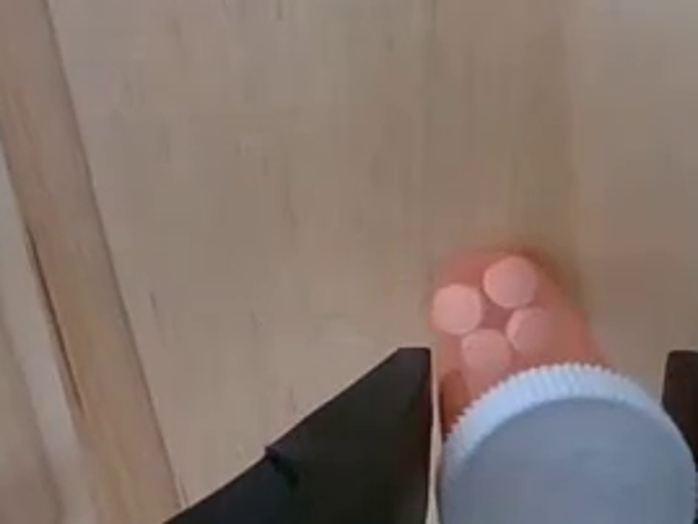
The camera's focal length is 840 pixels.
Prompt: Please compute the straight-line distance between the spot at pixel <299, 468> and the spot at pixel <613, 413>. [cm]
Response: About 2.9 centimeters

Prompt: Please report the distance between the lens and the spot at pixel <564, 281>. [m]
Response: About 0.146 meters

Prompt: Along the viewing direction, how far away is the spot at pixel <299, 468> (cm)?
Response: About 7.3 centimeters

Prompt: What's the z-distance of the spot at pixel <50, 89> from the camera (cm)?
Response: About 14.0 centimeters

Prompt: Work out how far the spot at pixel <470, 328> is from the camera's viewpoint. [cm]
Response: About 13.8 centimeters

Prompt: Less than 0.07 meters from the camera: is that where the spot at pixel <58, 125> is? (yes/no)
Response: No

